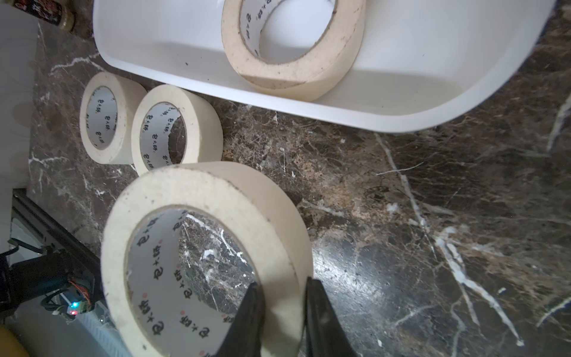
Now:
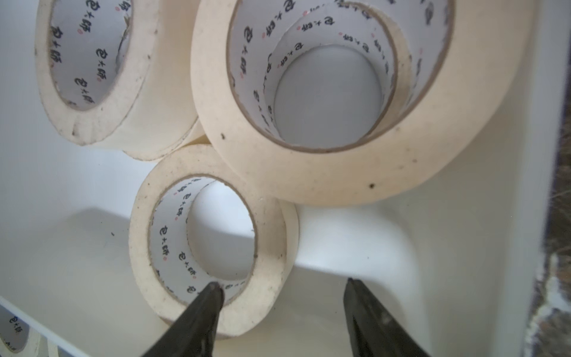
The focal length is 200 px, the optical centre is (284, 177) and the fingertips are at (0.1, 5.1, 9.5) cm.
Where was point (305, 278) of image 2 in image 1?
[361, 79]
